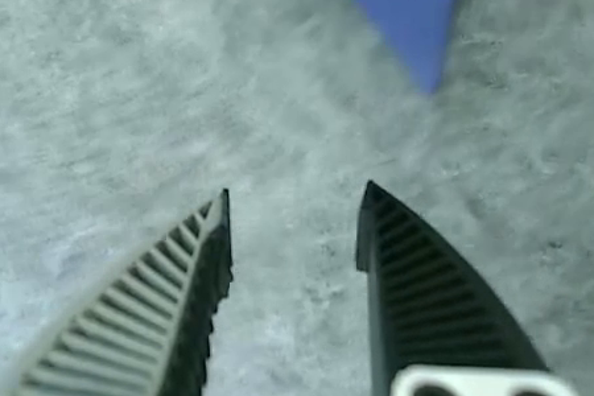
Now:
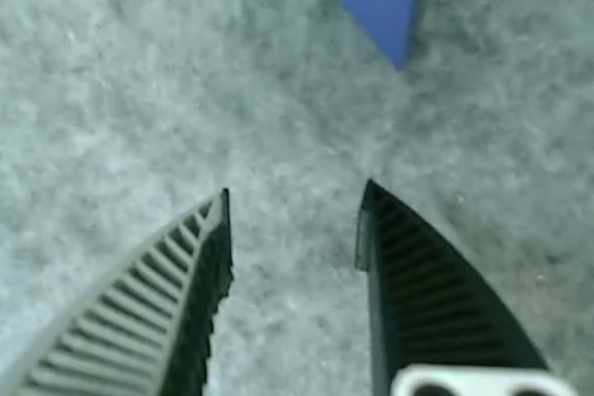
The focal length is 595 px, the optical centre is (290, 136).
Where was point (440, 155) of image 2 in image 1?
[464, 161]
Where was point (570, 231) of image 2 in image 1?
[565, 223]
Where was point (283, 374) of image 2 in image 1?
[339, 339]
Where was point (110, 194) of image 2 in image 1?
[212, 191]
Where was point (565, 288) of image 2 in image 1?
[562, 269]
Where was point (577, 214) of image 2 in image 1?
[569, 209]
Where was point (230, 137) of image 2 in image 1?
[304, 148]
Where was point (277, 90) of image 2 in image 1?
[341, 112]
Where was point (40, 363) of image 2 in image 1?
on the gripper
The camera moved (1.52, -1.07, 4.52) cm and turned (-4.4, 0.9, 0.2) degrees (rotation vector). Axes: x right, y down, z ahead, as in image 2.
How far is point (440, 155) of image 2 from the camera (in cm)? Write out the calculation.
In image 1: (464, 161)
Lens distortion: small
With the camera's turn undone = (464, 161) rotated by (4.4, -0.9, -0.2) degrees = (454, 115)
Disparity in y = 115 − 155 = -40 px
Pixels from centre = 115 − 136 = -21 px
Depth = (focal length × move down − pixels from centre × move ahead) ÷ disparity = (595 × (-1.07) − (-21) × 4.52) ÷ (-40) = (-636.65 − (-94.92)) ÷ (-40) = -541.73 ÷ (-40) = 13.5 cm
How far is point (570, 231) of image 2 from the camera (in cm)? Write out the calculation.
In image 1: (565, 223)
Lens distortion: small
With the camera's turn undone = (565, 223) rotated by (4.4, -0.9, -0.2) degrees = (552, 175)
Disparity in y = 175 − 231 = -56 px
Pixels from centre = 175 − 136 = 39 px
Depth = (focal length × move down − pixels from centre × move ahead) ÷ disparity = (595 × (-1.07) − 39 × 4.52) ÷ (-56) = (-636.65 − 176.28) ÷ (-56) = -812.93 ÷ (-56) = 14.5 cm
